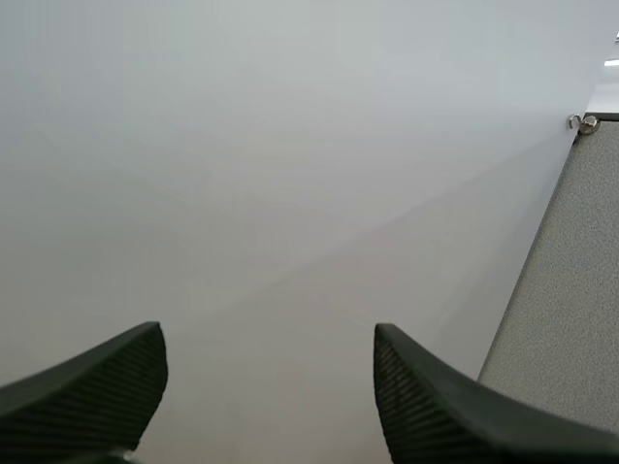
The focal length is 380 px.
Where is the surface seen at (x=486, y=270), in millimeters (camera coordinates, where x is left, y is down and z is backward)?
(-229, 50, -482)

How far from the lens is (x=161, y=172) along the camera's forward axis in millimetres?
366

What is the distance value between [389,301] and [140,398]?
0.39 metres

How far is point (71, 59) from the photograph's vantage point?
326mm

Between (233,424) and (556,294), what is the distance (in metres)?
0.42

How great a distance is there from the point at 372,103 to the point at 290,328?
268 mm

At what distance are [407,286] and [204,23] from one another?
35.7 cm

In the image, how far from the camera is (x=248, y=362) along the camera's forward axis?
0.44 meters

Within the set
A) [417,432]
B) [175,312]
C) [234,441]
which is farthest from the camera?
[234,441]

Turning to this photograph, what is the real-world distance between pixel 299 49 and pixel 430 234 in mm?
253

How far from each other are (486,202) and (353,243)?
17.6 centimetres

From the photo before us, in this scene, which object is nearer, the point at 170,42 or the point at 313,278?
the point at 170,42

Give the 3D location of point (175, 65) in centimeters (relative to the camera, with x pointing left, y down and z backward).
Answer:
(12.4, -15.3, -34.6)

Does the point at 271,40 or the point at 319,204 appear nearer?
the point at 271,40

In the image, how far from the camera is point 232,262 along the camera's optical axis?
1.324ft

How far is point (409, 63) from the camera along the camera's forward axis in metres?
0.40

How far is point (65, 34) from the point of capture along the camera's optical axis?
32.1 centimetres

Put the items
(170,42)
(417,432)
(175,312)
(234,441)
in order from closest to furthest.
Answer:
(417,432) → (170,42) → (175,312) → (234,441)

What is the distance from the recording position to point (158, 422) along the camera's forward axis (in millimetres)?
435

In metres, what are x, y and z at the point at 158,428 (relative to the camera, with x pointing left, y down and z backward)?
(0.178, 0.232, -0.437)

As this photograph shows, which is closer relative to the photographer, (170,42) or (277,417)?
(170,42)

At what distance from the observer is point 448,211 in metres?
0.45

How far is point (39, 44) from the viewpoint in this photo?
31.8 centimetres
